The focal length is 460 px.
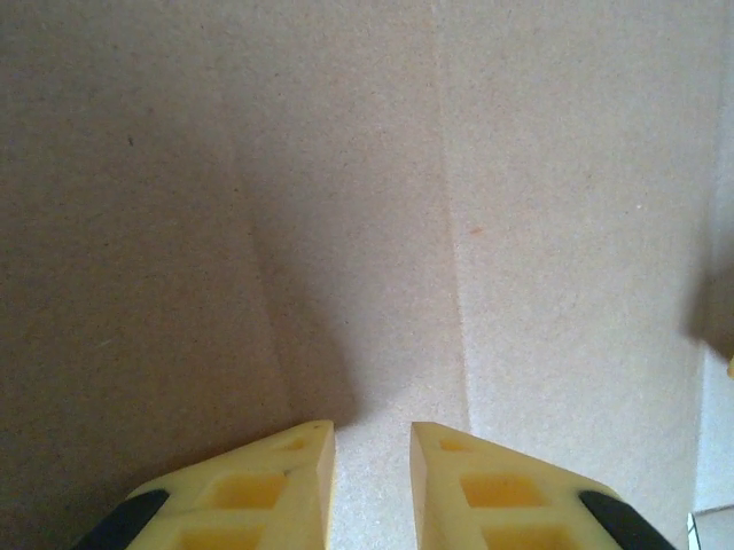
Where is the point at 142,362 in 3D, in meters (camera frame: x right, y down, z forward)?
(-0.036, 0.014, 0.072)

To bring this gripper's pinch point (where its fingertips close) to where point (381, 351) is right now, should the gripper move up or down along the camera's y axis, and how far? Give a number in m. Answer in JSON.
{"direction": "up", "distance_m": 0.018}

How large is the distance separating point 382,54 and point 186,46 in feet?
0.12

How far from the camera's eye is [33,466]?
0.211ft

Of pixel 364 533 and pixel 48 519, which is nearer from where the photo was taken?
pixel 48 519

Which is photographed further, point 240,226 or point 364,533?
point 364,533

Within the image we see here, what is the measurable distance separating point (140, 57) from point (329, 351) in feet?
0.20

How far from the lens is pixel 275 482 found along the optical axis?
70mm

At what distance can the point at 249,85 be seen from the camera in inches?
3.06

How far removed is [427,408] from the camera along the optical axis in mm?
110

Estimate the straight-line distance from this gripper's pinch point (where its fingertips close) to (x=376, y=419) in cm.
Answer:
1.2

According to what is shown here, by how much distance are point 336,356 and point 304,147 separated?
43mm

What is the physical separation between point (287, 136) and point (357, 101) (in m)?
0.02

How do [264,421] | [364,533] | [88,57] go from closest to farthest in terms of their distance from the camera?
[88,57] < [264,421] < [364,533]

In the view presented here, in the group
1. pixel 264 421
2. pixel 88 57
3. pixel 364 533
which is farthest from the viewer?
pixel 364 533

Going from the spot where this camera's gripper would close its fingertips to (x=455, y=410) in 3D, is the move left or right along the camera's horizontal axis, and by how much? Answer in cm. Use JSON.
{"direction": "right", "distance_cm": 2.2}

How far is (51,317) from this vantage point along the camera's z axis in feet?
0.21

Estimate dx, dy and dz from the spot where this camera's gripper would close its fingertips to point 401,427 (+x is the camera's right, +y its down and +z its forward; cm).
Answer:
(0.8, 0.2, 1.6)

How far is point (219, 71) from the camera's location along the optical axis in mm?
74

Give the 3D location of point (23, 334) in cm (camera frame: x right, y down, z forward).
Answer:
(-4.7, 0.8, 6.2)

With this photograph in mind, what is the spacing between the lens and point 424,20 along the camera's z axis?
0.297ft

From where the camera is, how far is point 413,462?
0.09m

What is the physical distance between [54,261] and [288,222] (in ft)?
0.12

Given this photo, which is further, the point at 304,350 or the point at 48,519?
the point at 304,350

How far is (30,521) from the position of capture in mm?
65

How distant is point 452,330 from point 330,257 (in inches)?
1.43

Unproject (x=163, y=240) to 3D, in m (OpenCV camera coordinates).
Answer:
(-0.032, -0.006, 0.072)
